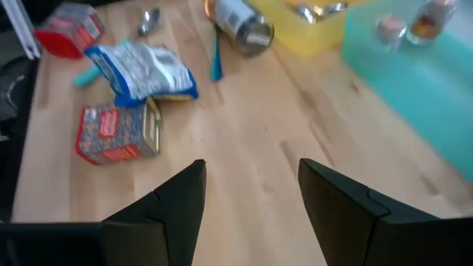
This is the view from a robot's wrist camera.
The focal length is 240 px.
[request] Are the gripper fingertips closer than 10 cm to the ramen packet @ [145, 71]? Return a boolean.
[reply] False
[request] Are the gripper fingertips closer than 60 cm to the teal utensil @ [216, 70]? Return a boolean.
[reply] True
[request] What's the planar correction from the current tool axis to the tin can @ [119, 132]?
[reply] Left: 13.9 cm, then down: 3.9 cm
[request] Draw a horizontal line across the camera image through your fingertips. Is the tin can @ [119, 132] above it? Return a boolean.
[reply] True
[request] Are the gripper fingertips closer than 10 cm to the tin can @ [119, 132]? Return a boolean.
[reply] False
